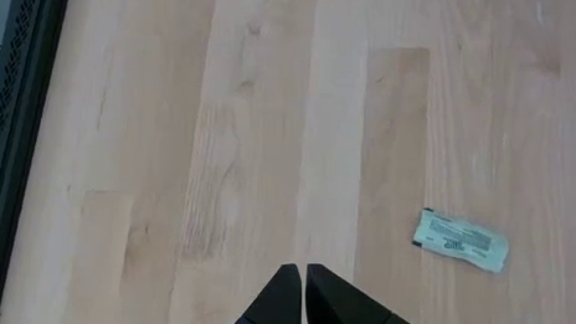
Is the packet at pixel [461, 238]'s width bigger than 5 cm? No
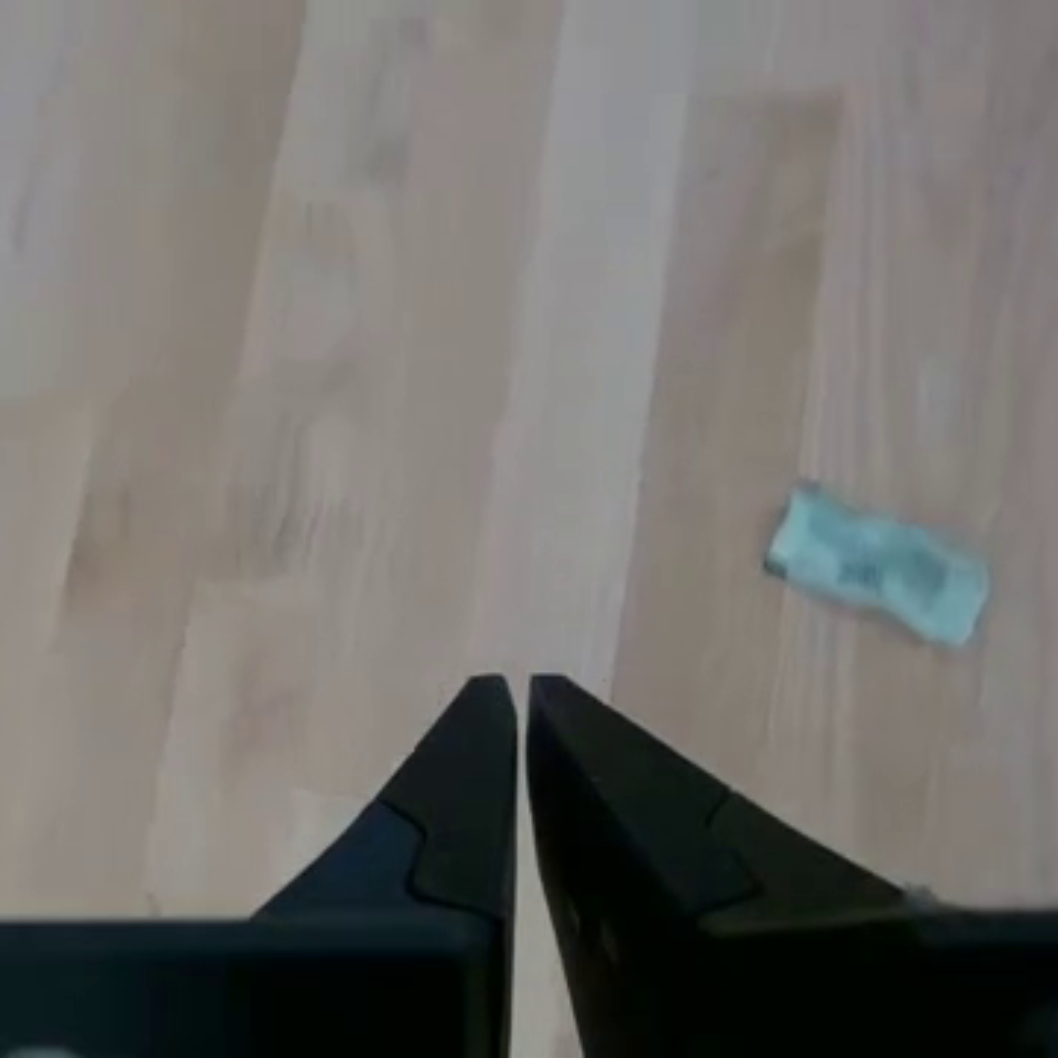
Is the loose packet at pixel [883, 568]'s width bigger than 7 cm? No
